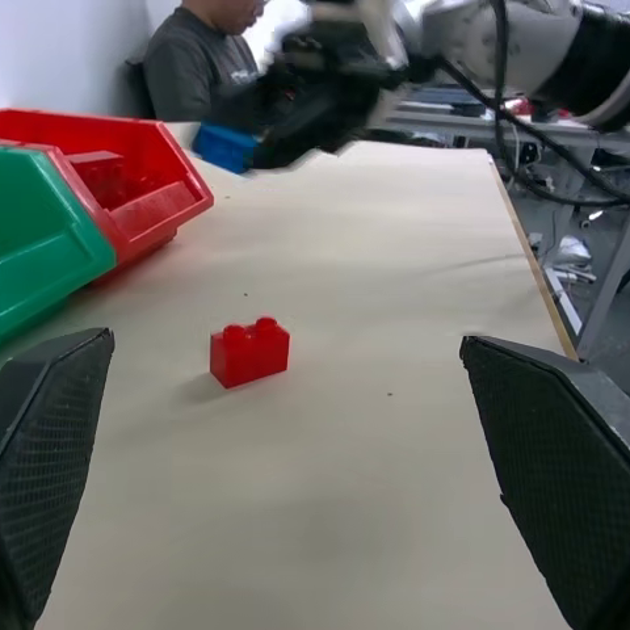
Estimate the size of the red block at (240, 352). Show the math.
Physical span ≈ 3.6 cm
Endpoints: (210, 363), (289, 337)
Span in pixels = √((289 − 210)² + (363 − 337)²) = 83 px
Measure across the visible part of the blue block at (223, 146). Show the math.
Physical span ≈ 2.0 cm
Endpoints: (216, 165), (230, 130)
Span in pixels = √((230 − 216)² + (165 − 130)²) = 38 px
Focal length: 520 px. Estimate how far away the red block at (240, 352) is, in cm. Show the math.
Depth = focal length × physical span / span in pixels = 520 × 3.6 / 83 = 22.6 cm
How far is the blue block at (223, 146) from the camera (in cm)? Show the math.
Depth = focal length × physical span / span in pixels = 520 × 2.0 / 38 = 27.4 cm
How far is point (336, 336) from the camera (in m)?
0.265
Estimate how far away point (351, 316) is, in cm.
28.3
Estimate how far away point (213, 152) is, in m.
0.282
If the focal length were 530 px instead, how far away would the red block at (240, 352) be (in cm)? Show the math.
Depth = focal length × physical span / span in pixels = 530 × 3.6 / 83 = 23.0 cm
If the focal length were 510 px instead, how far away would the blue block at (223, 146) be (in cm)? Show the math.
Depth = focal length × physical span / span in pixels = 510 × 2.0 / 38 = 26.8 cm
